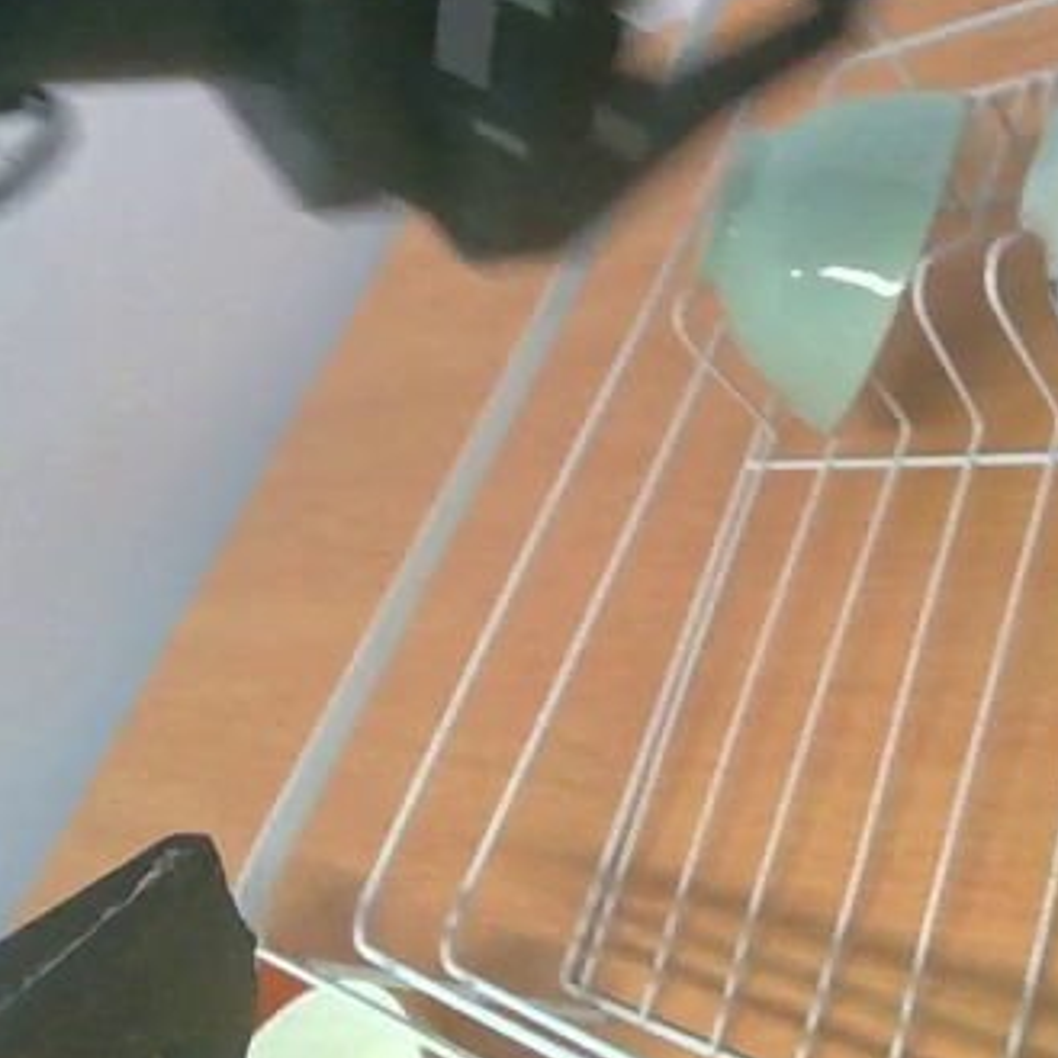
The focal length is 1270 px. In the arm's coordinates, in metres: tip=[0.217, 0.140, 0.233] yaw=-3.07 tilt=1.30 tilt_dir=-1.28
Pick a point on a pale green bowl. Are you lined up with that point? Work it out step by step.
Pale green bowl: at (831, 197)
Spot straight below the gripper: right of the picture
Offset right in the picture ≈ -0.049 m
Offset up in the picture ≈ 0.275 m
Picture right, in the arm's axes = (cos(yaw), sin(yaw)) = (cos(-3.07), sin(-3.07)) = (-0.997, -0.072)
Picture up, in the arm's axes = (-sin(yaw), cos(yaw)) = (0.072, -0.997)
Move = offset right × picture right + offset up × picture up = -0.049 × (-0.997, -0.072) + 0.275 × (0.072, -0.997) = (0.069, -0.271) m
New position = tip + move = (0.217, 0.140) + (0.069, -0.271) = (0.286, -0.131) m
Distance to move = √(0.069² + (-0.271)²) = 0.280 m
Lined up (within 0.02 m)? 0.280 ≥ 0.02, so no
